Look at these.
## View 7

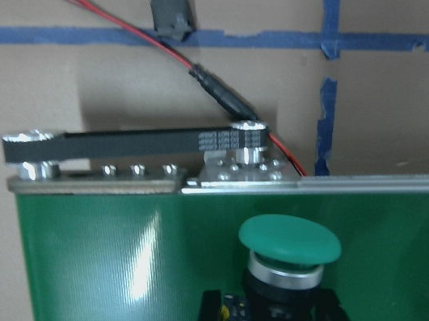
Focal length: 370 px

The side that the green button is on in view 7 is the right.
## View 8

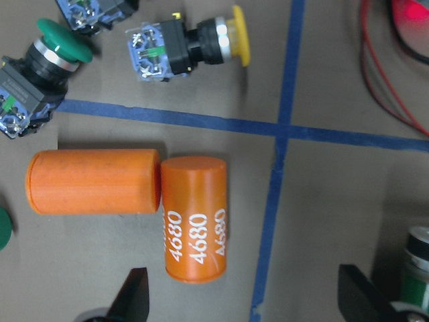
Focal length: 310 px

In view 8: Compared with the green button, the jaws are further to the right in the image.
